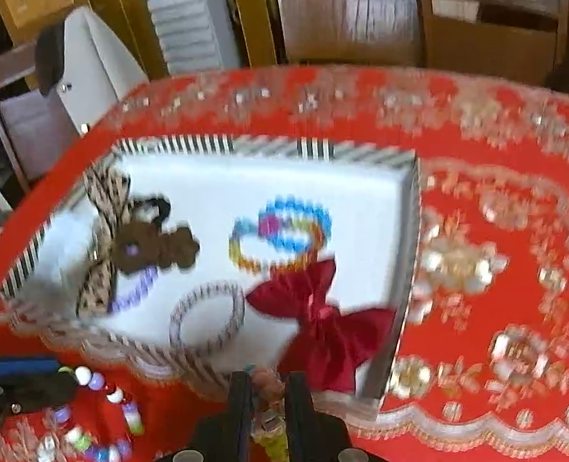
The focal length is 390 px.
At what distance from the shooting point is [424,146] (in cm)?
39.5

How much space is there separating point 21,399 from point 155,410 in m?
0.113

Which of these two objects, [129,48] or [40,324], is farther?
[129,48]

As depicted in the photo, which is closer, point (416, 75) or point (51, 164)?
point (416, 75)

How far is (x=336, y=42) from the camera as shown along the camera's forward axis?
2.988 ft

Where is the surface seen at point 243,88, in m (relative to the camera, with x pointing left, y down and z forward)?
(0.058, -0.215, 0.552)

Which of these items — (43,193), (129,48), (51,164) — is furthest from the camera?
(129,48)

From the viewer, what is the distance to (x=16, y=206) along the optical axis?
6.103ft

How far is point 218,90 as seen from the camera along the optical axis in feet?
1.844

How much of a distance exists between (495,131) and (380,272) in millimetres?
273

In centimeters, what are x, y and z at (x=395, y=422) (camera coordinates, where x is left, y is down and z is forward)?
(-6.8, 11.1, 20.3)

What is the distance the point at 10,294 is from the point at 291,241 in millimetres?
258

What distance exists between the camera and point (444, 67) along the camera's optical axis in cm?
79.3

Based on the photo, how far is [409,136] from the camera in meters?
0.410

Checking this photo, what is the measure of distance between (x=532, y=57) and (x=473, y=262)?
77.9 centimetres

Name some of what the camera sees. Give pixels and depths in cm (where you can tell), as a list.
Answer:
- striped ring [209,321]
- striped-rim white tray [407,230]
- red bow [319,324]: 23.3 cm
- small-bead bracelet [272,424]
- colourful bead bracelet [271,233]
- leopard bow [105,236]: 30.8 cm

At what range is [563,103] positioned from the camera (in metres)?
0.465

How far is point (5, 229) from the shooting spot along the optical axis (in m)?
0.405
